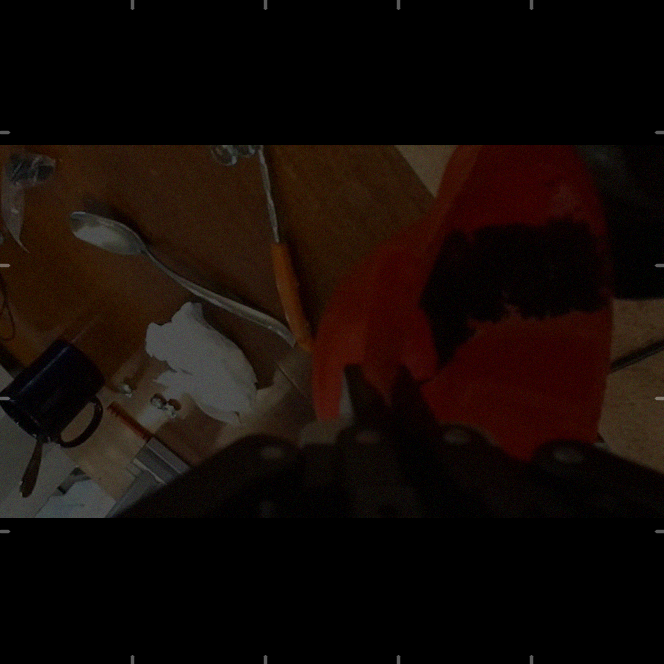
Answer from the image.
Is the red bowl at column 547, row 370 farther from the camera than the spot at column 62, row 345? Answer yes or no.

no

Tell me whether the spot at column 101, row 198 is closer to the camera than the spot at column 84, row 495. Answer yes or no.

yes

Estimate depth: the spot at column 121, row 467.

about 100.3 centimetres

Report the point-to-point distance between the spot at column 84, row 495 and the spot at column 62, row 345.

about 196.1 centimetres

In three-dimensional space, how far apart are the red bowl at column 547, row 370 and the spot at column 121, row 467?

about 90.1 centimetres

